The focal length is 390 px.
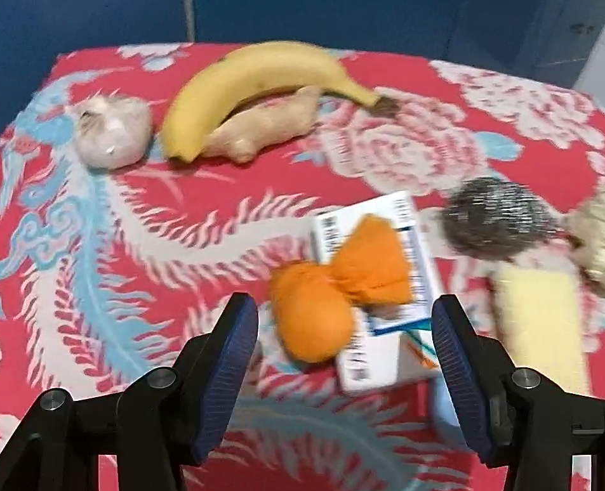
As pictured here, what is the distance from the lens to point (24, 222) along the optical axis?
20.6 cm

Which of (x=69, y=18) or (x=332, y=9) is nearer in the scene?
(x=69, y=18)

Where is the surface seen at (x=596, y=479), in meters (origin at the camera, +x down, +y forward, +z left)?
(0.054, 0.055, -0.060)

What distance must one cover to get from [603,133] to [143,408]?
0.408 meters

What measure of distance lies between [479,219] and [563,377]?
3.63 inches

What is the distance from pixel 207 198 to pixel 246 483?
0.152 meters

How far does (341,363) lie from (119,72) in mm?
295

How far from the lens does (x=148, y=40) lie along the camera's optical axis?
0.395 meters

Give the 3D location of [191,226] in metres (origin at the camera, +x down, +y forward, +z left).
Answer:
(-0.010, 0.212, 0.062)

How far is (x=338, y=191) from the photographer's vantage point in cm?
22.9

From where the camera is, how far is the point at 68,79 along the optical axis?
28.4 cm

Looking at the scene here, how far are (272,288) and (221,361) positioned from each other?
0.082 m

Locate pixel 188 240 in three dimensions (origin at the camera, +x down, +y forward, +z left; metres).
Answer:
(-0.002, 0.207, 0.062)

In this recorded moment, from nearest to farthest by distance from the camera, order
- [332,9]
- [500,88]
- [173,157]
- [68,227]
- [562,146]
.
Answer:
[68,227]
[173,157]
[562,146]
[500,88]
[332,9]

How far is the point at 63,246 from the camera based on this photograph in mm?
199

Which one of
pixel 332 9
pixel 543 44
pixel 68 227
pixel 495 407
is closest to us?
pixel 495 407

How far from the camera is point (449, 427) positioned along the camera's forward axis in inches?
5.87

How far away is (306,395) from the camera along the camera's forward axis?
167 mm

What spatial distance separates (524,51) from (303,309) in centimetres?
93.0

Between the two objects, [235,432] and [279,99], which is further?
[279,99]

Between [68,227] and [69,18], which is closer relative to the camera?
[68,227]

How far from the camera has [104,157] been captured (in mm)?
211

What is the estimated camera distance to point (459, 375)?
0.088 metres
